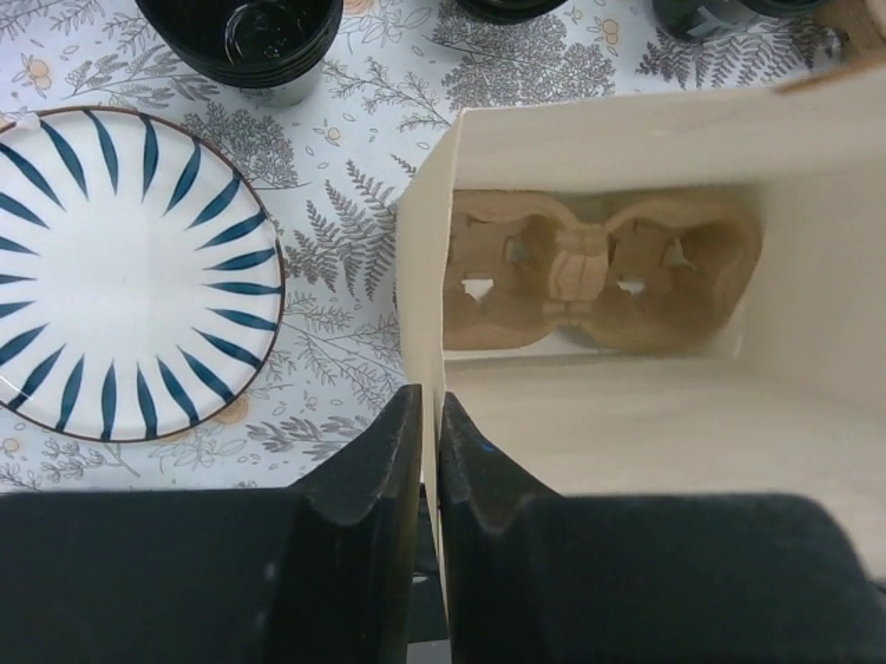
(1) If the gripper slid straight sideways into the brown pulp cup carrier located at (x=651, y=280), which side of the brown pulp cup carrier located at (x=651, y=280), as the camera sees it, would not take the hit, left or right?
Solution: right
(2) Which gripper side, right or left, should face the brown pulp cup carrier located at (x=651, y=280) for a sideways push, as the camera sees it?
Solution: right
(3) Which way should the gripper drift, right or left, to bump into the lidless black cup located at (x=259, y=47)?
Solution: left
